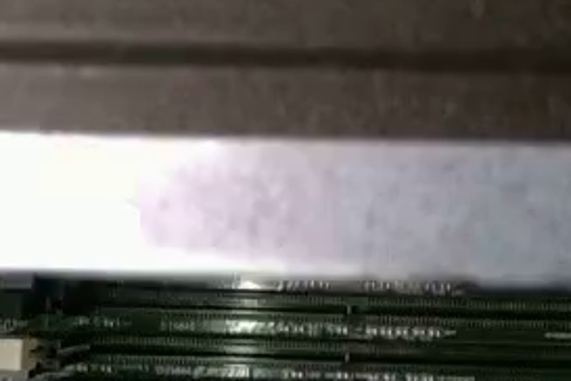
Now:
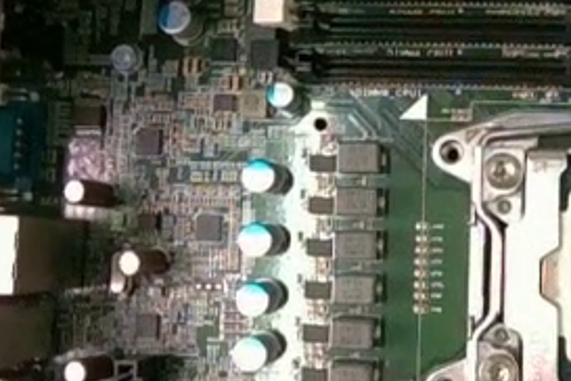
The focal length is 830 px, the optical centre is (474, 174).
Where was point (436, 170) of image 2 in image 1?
out of view
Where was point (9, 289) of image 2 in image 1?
out of view
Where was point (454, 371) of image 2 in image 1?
out of view
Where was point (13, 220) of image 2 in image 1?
out of view
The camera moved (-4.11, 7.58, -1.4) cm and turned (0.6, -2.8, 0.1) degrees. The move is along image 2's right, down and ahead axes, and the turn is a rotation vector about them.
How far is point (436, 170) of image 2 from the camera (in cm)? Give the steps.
Match in image 1: out of view, so can't triangulate
Estimated depth ≈ 19.9 cm
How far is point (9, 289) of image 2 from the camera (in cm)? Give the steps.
Match in image 1: out of view, so can't triangulate
Estimated depth ≈ 17.3 cm
